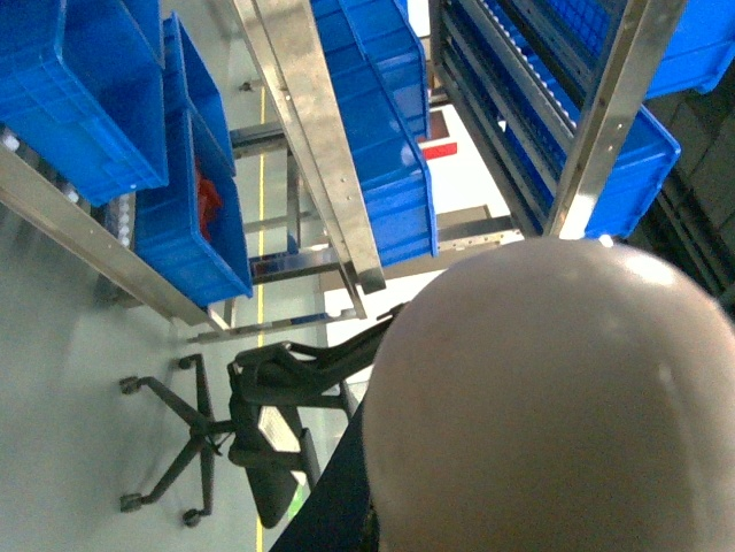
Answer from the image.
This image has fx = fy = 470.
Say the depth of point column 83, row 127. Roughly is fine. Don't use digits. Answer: eight hundred three millimetres
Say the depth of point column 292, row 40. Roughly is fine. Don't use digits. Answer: six hundred fifty-five millimetres
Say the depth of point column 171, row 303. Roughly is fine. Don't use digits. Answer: one thousand two hundred forty-three millimetres
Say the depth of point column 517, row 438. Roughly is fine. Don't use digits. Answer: sixty-six millimetres
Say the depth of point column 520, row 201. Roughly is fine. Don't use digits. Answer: one thousand four hundred forty-three millimetres
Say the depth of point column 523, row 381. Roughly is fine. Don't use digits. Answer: sixty-eight millimetres
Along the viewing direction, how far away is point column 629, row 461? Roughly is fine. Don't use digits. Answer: sixty-two millimetres
